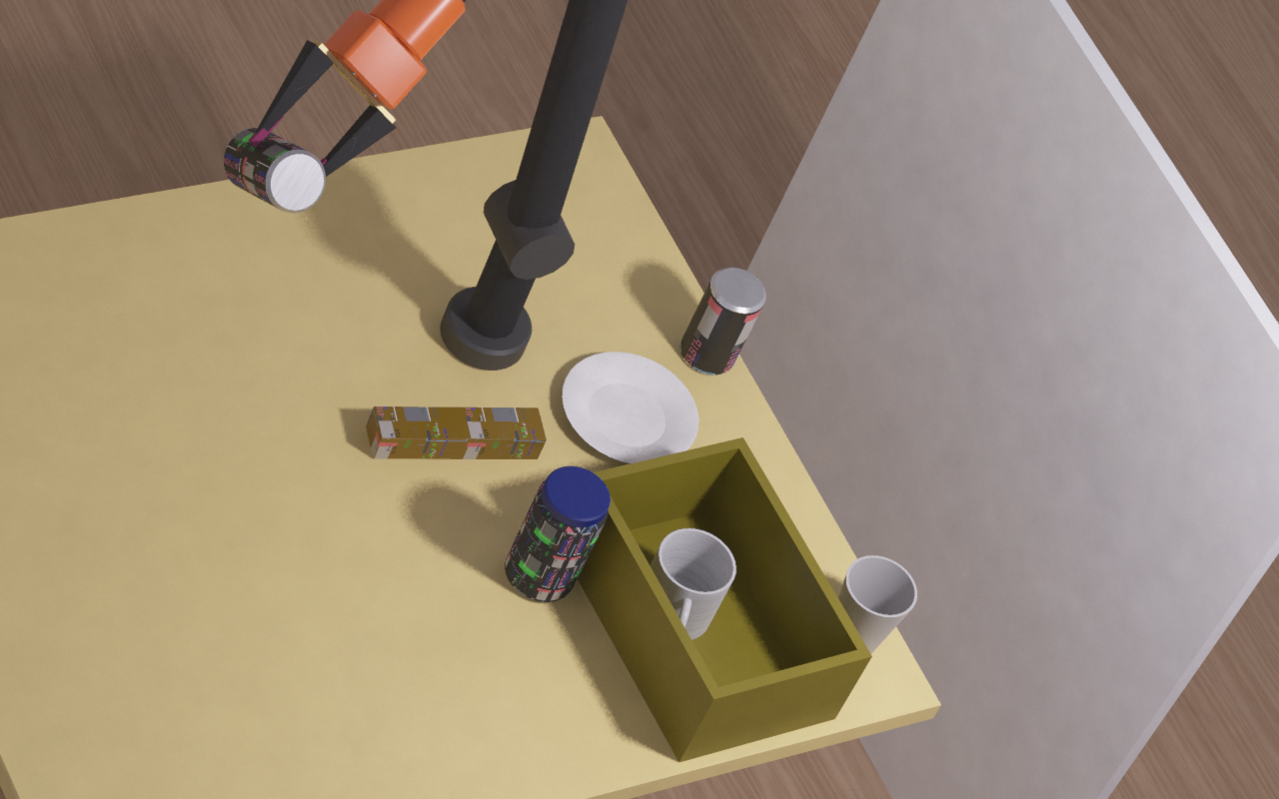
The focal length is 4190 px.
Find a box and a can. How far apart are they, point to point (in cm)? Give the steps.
Box: pixel (455, 432), depth ≈ 455.6 cm
Can: pixel (722, 321), depth ≈ 469.6 cm
Offset in the image plane ≈ 31.9 cm
Depth offset = 469.6 − 455.6 = 14.0 cm
Total distance = √(offset in the image plane² + depth offset²) = √(31.9² + 14.0²) = 34.8 cm
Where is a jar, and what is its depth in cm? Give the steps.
Position in the image: (558, 533)
Opposite edges: (525, 518), (591, 550)
Size in the image = √((591 − 525)² + (550 − 518)²) = 73 px
Real size ≈ 7.7 cm
Distance = focal length × real size / size in the image = 4190 × 7.7 / 73 = 442.0 cm
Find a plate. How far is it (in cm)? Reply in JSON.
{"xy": [630, 406], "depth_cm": 470.0}
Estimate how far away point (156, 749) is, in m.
4.229
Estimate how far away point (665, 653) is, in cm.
439.5
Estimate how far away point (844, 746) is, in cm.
541.0
